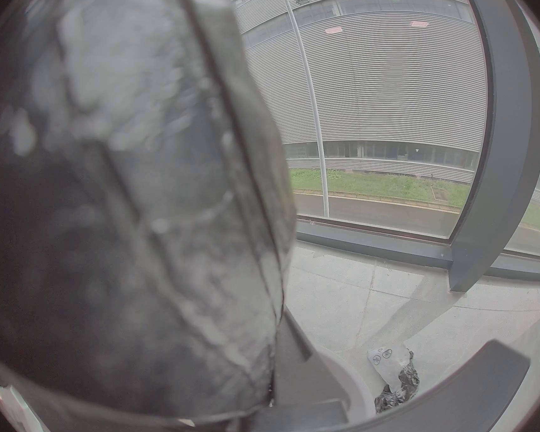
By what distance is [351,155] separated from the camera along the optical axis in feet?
1.42

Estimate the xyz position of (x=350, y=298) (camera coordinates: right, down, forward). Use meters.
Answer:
(0.237, 0.241, 0.421)

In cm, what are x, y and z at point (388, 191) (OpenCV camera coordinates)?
(36.3, -7.5, 43.2)

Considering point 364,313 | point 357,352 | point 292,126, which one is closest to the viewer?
point 357,352

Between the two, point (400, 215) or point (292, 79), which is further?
point (400, 215)

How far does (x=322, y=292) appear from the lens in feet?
1.52

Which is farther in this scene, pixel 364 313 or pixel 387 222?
pixel 387 222

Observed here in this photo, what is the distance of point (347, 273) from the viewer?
1.600 feet

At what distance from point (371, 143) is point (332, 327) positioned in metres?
0.51

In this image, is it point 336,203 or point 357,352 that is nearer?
point 357,352

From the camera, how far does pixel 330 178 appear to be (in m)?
0.52

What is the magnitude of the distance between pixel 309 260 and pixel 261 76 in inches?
24.53

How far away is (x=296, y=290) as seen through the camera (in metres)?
0.49

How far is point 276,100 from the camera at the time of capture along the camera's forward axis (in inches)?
17.08

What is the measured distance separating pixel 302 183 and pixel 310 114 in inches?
9.52

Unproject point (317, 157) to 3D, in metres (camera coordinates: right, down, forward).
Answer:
(0.152, -0.186, 0.493)

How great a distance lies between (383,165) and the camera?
400mm

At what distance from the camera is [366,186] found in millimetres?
465

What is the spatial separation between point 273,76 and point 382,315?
73.5 centimetres

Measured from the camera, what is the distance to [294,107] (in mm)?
423

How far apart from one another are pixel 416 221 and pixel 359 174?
0.26 meters

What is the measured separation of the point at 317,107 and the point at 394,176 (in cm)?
29.4

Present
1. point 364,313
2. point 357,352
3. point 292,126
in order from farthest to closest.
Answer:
point 292,126 → point 364,313 → point 357,352
